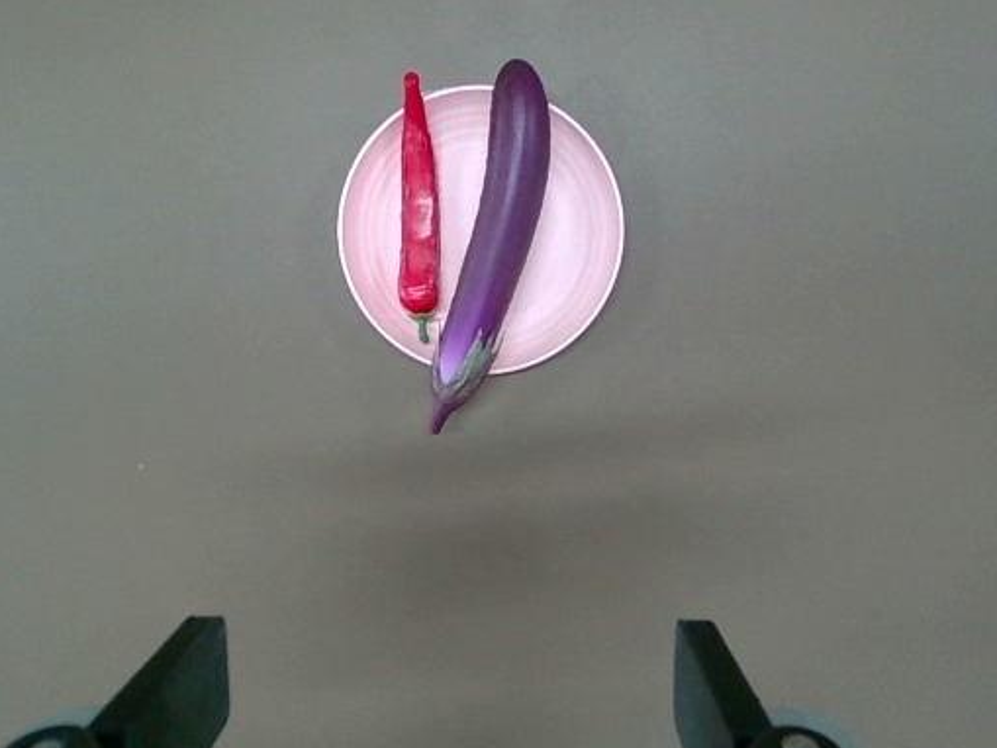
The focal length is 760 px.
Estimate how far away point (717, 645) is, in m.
0.137
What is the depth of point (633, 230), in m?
0.543
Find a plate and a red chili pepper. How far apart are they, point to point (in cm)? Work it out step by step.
Plate: at (576, 251), depth ≈ 53.4 cm
Red chili pepper: at (420, 192), depth ≈ 51.4 cm
Gap in the image plane ≈ 11.4 cm
Depth gap = 53.4 − 51.4 = 2.0 cm
Distance = √(gap in the image plane² + depth gap²) = √(11.4² + 2.0²) = 11.6 cm
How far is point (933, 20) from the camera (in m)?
0.522
